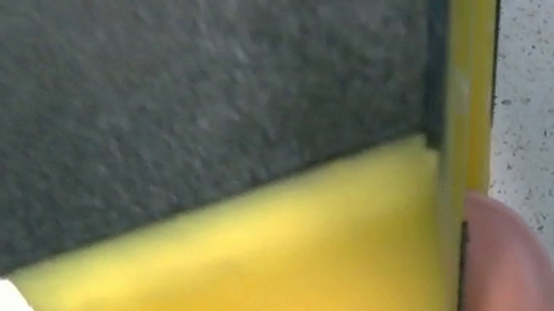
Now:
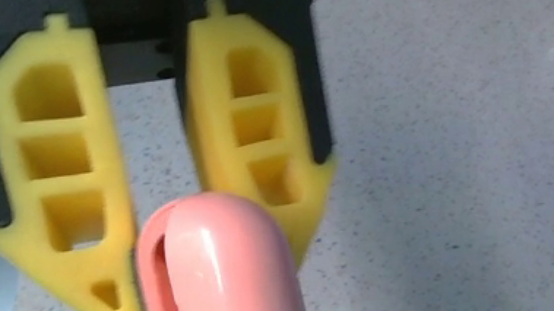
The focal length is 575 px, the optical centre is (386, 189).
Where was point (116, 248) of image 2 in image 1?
moved
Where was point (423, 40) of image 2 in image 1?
out of view
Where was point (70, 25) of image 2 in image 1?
moved
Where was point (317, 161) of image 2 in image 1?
moved
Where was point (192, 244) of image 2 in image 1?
moved
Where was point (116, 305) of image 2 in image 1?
moved
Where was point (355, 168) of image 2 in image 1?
out of view
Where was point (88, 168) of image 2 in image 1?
moved
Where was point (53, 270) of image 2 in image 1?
moved
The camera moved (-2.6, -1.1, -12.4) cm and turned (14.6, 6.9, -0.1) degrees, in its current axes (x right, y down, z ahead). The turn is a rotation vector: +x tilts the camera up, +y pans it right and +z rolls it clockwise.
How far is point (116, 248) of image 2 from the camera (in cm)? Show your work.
Match in image 1: it moved, so can't triangulate
Depth by eye ≈ 10.8 cm
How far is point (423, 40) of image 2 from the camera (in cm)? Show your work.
Match in image 1: out of view, so can't triangulate
Depth by eye ≈ 57.7 cm
